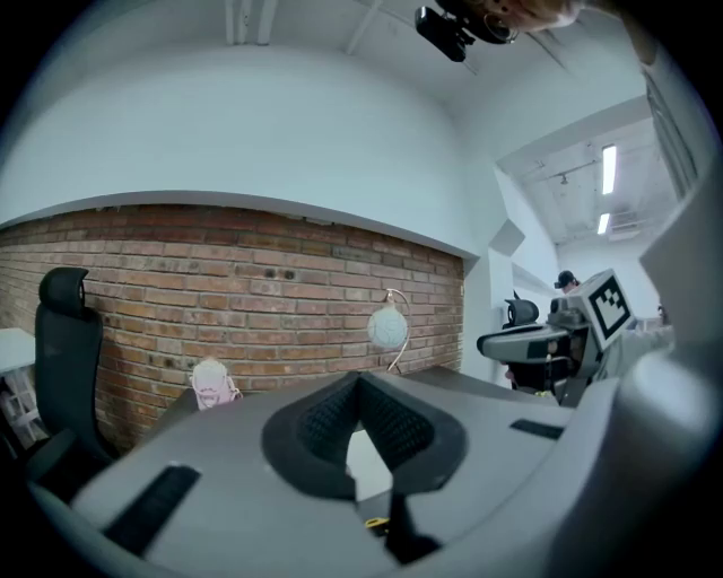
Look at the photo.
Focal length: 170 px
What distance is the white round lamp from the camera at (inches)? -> 19.8 in
